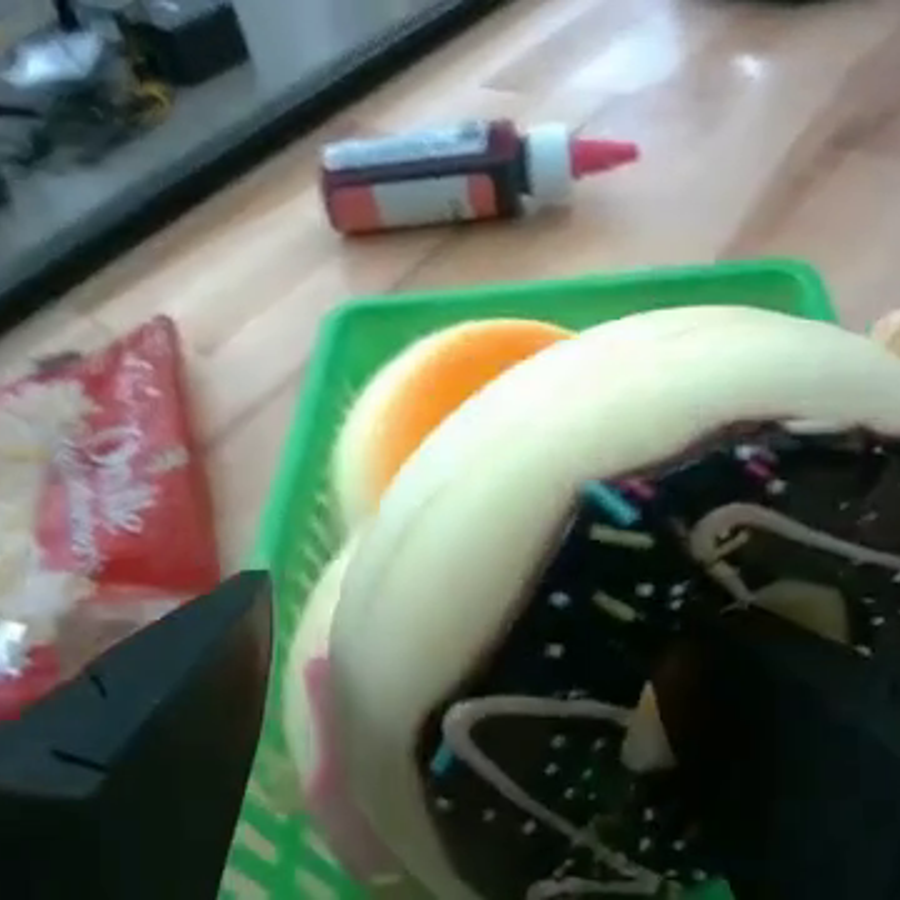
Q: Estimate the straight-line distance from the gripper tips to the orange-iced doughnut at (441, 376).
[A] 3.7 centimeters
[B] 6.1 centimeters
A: B
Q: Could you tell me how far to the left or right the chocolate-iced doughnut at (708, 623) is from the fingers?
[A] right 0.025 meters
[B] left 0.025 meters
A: A
